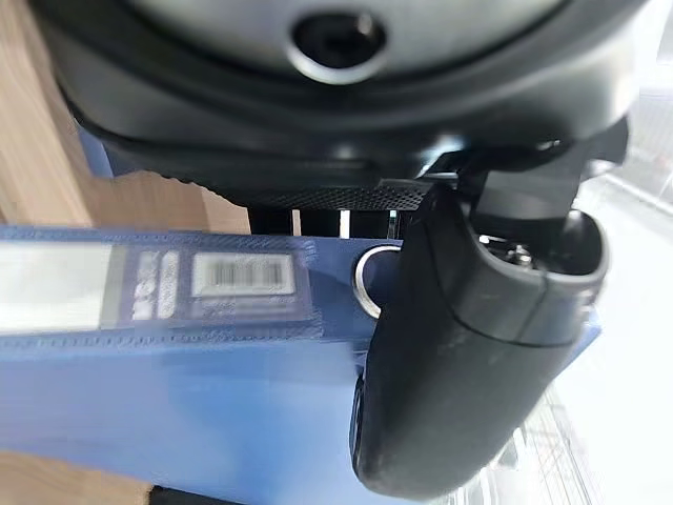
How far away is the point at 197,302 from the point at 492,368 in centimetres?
8.5

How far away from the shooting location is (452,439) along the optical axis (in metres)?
0.082

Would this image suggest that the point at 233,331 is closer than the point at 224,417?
Yes

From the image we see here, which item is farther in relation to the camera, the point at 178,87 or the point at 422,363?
the point at 422,363

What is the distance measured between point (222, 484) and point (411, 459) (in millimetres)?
144

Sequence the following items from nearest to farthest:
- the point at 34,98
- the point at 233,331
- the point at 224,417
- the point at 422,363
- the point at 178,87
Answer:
the point at 178,87, the point at 422,363, the point at 233,331, the point at 224,417, the point at 34,98

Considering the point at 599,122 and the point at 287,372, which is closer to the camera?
the point at 599,122

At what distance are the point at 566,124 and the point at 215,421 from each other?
158mm

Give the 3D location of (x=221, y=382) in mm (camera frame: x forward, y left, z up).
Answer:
(117, 47, -43)

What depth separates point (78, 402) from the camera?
0.124 m

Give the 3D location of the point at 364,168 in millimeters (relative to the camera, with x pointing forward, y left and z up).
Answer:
(61, -3, 18)

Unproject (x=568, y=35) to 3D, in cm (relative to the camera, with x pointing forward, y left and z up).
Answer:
(4.3, -3.0, 3.2)

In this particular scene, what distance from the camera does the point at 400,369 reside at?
0.081 m

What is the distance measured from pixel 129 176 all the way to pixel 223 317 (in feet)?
1.755

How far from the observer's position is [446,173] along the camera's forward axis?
68 millimetres

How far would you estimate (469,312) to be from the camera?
0.064m

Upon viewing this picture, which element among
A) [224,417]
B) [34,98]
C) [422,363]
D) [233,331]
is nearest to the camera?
[422,363]

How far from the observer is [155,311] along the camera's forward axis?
0.099 metres

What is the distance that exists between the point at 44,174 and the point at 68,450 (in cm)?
39.6

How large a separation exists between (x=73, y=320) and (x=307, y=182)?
0.297 ft

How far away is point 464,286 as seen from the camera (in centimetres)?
6.3

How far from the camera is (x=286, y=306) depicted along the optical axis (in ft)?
0.334

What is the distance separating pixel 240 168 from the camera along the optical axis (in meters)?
0.064
